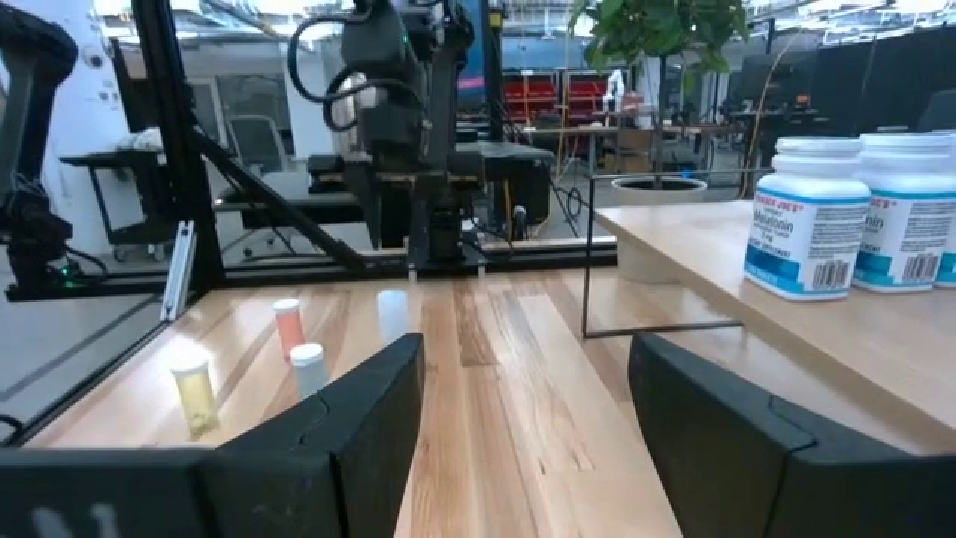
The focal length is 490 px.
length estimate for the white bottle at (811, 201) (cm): 8.5
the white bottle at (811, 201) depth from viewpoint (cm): 24.1
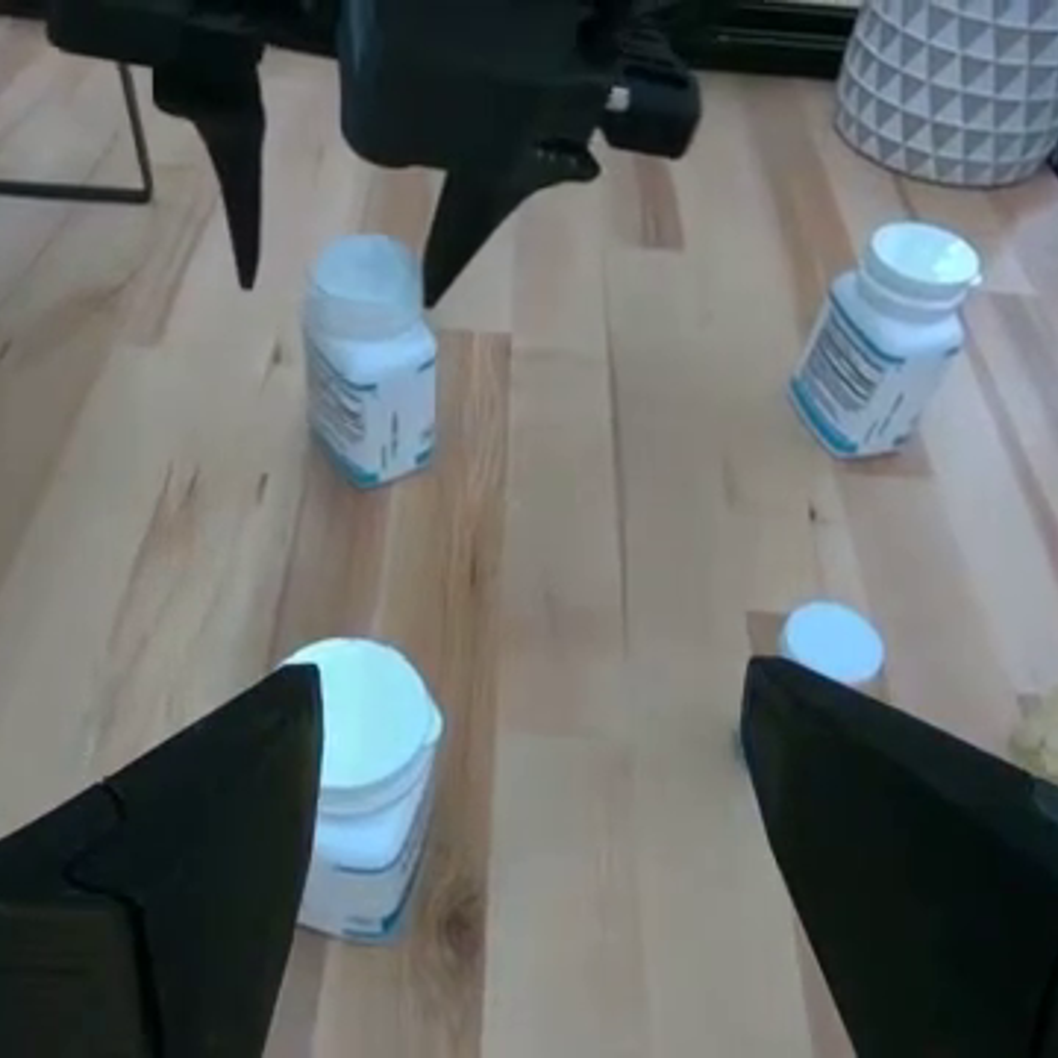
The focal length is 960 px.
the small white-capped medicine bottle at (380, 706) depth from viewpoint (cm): 21.5
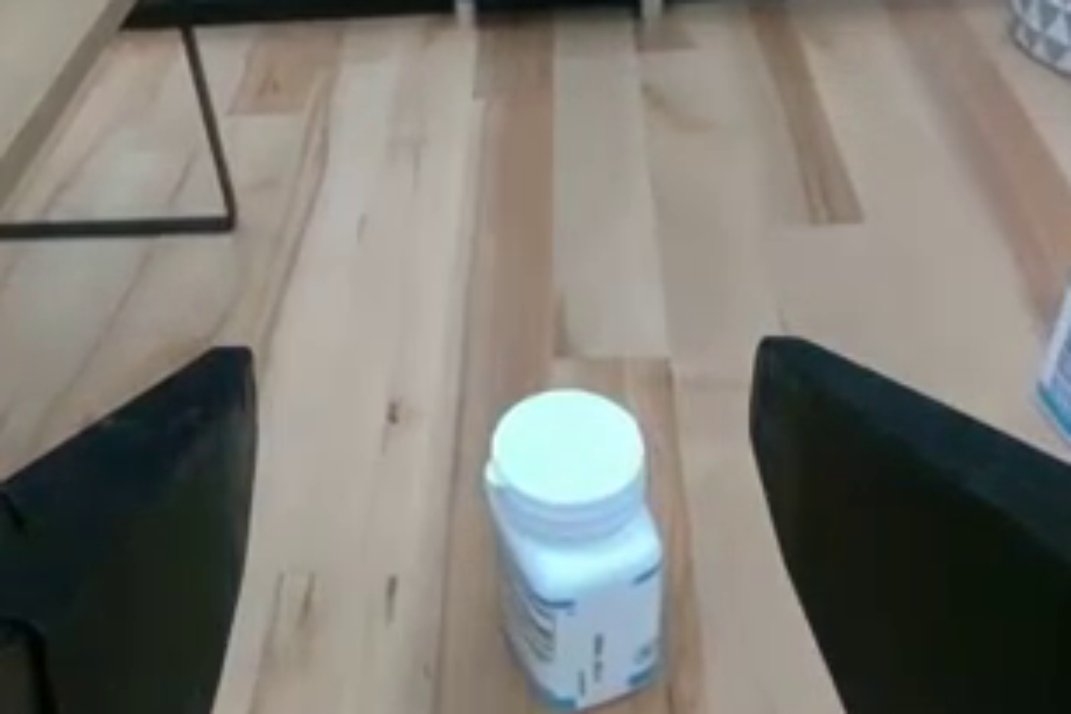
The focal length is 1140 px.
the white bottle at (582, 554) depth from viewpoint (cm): 28.8
